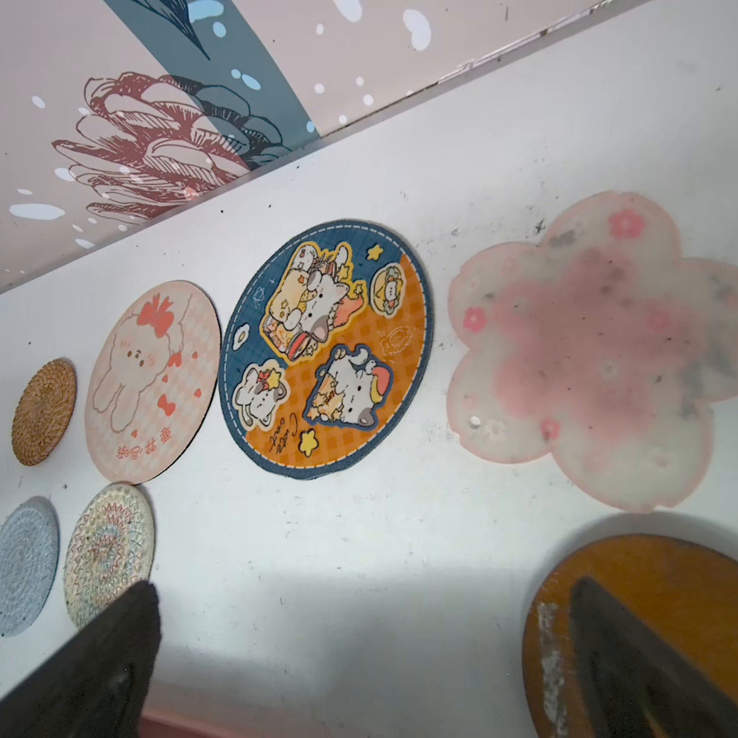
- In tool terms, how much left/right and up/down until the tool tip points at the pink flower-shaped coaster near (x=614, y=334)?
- Right 13 cm, up 1 cm
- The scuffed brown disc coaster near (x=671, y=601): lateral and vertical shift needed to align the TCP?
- Right 12 cm, down 7 cm
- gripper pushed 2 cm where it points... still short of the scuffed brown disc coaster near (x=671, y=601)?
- Yes
